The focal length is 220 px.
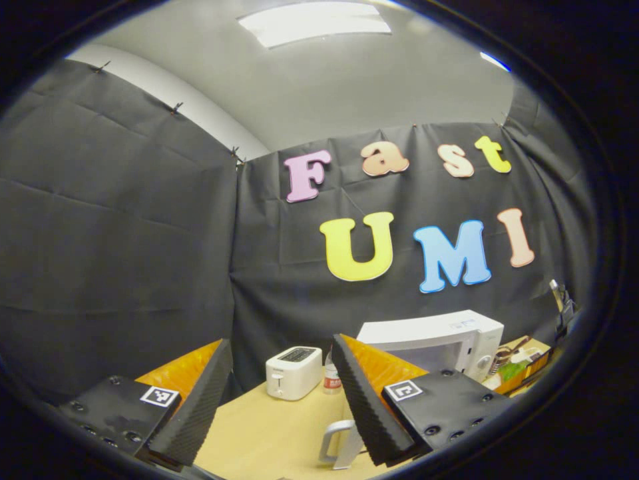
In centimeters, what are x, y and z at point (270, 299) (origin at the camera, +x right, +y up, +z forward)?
(-23.5, -33.7, 99.6)

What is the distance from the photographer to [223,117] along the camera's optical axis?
2.036 m

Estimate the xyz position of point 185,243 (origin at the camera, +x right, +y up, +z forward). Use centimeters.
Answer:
(-60.1, -1.8, 82.3)

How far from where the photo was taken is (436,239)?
2.930 feet

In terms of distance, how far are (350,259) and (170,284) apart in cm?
80.4

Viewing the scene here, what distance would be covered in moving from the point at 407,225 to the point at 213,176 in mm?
1115

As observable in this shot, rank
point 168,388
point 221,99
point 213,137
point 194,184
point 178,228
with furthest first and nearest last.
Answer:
point 221,99 > point 213,137 > point 194,184 > point 178,228 > point 168,388

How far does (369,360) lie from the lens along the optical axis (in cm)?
10.9

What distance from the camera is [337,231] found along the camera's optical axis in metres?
1.040

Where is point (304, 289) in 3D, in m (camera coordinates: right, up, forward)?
(-0.066, -0.265, 0.977)

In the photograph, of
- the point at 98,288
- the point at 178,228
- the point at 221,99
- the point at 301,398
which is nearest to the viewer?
the point at 98,288

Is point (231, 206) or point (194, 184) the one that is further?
point (231, 206)

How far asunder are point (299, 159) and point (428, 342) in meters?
1.286

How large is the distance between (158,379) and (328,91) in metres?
2.766

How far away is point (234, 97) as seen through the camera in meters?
1.916

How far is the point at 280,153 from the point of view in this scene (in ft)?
4.502

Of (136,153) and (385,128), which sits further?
(385,128)

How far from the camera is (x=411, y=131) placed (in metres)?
1.108

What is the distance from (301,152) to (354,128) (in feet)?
5.259

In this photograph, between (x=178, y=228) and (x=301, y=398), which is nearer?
(x=301, y=398)

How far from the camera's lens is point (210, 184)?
1.065 meters

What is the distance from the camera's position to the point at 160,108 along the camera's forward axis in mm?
728

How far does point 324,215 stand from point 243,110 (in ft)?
7.309
